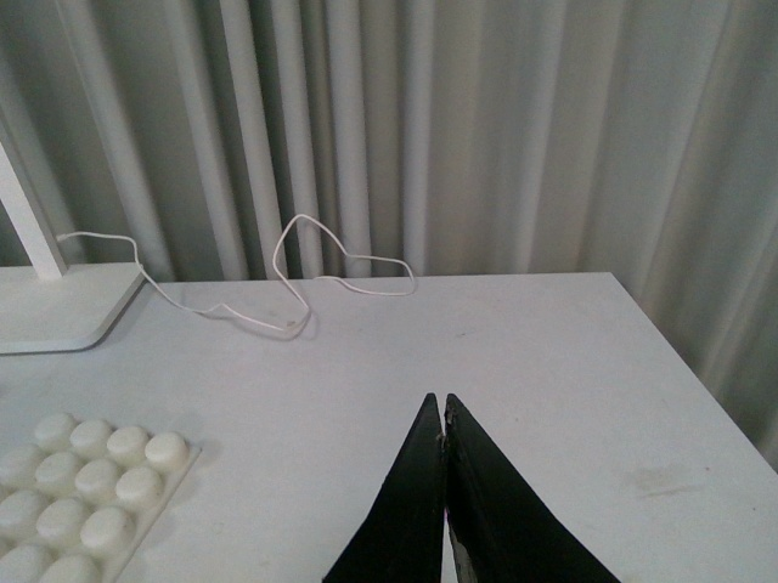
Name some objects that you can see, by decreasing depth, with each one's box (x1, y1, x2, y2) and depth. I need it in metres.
1. white stand: [0, 147, 142, 353]; 0.526 m
2. white bumpy tray: [0, 413, 199, 583]; 0.313 m

